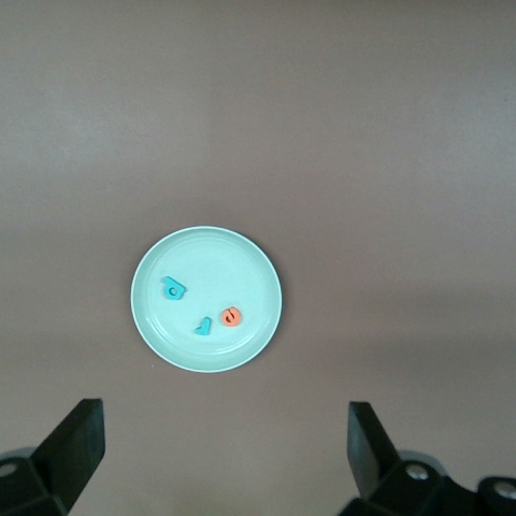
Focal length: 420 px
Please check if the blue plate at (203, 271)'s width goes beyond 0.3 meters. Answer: No.
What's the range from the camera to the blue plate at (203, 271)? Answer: 56.3 centimeters.
